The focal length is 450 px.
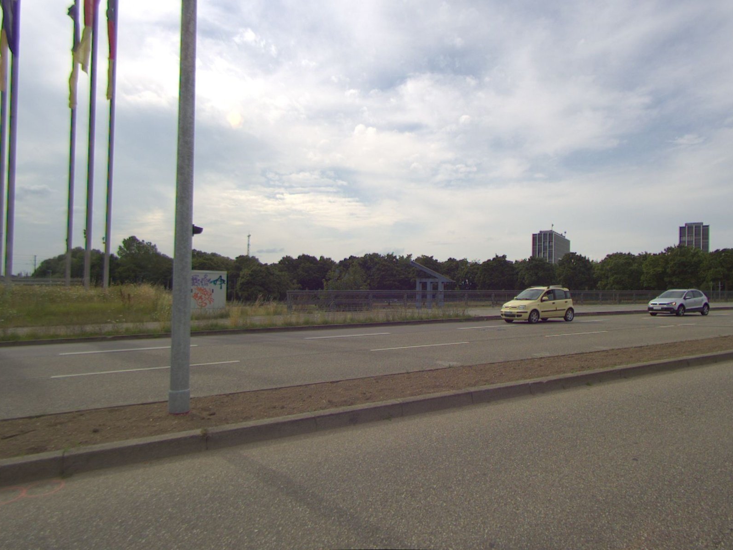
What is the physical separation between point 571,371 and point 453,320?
1288cm

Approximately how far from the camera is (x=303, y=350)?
9957 millimetres

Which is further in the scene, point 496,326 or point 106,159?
point 106,159

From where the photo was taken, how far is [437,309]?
68.0 ft

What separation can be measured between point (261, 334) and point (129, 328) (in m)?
4.28

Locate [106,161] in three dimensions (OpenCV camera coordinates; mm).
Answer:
(-16386, -6880, 29378)

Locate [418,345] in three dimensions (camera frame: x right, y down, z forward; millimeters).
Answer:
(1241, 1596, 10553)

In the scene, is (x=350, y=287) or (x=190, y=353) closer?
(x=190, y=353)

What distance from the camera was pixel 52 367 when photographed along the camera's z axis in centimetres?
854

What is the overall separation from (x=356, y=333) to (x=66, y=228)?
26.2 metres

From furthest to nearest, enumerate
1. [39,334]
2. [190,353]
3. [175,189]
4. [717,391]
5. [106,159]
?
[106,159], [39,334], [190,353], [717,391], [175,189]

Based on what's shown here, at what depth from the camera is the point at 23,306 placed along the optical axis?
18942 mm

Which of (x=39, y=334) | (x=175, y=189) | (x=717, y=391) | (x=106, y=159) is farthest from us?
(x=106, y=159)

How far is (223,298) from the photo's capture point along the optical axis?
2182cm

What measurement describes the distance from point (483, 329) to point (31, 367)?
11.6 meters

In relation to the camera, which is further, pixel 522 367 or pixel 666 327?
pixel 666 327

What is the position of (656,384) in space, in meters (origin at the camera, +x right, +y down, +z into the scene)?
(4.09, 1.49, 6.17)

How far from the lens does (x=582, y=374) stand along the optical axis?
21.1 feet

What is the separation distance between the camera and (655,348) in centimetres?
850

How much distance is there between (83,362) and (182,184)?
21.1 ft

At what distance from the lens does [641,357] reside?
748 centimetres

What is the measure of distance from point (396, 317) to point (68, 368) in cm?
1269

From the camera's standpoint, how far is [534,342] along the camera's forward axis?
1088cm
